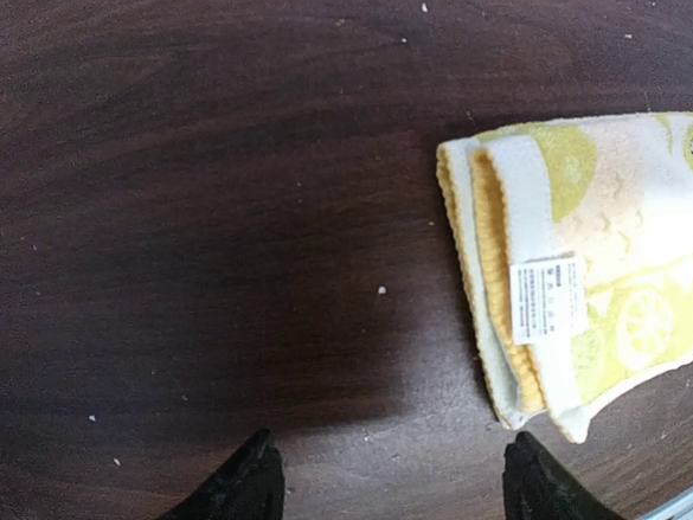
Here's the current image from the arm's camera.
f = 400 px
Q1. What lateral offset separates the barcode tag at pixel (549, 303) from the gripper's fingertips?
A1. 5.8 cm to the right

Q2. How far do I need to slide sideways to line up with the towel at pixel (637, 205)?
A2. 10.8 cm to the right

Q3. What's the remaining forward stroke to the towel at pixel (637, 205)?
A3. 8.5 cm

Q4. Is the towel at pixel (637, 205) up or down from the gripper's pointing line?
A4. up

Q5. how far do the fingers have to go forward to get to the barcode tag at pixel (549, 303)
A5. 5.7 cm

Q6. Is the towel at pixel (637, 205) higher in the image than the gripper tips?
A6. yes

